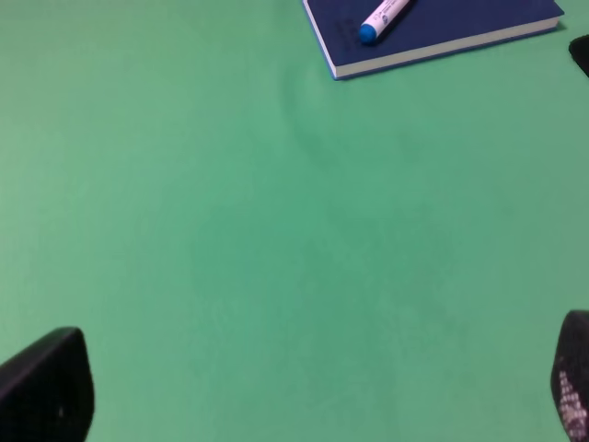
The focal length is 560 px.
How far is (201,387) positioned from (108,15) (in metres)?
0.37

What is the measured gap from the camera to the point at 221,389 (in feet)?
1.14

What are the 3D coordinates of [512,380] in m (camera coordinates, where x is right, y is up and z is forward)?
(0.135, -0.100, 0.348)

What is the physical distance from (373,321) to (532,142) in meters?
0.20

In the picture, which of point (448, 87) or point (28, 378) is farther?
point (448, 87)

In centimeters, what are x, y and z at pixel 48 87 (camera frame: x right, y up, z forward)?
(-21.2, 11.3, 48.9)

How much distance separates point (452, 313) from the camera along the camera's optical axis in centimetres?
37.2

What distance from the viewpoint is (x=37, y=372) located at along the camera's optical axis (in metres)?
0.10

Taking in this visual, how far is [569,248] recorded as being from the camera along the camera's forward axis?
1.296 ft

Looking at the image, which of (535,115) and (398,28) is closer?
(535,115)

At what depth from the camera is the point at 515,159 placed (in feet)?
1.43

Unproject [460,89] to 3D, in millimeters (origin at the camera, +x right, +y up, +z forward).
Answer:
(141, 108, 476)

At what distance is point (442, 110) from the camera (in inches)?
18.28

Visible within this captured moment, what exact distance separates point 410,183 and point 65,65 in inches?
12.62

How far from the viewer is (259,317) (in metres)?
0.37

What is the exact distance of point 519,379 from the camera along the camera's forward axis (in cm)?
34.8

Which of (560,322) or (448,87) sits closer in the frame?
(560,322)

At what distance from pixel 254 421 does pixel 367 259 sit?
132mm

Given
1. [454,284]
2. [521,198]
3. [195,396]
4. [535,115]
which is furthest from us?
[535,115]

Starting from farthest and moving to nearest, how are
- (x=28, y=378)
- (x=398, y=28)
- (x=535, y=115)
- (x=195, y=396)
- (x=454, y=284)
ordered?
(x=398, y=28) > (x=535, y=115) > (x=454, y=284) > (x=195, y=396) > (x=28, y=378)

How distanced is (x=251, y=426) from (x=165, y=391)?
0.191ft

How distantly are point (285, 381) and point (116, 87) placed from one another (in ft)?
0.97

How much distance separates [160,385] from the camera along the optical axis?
1.152 feet
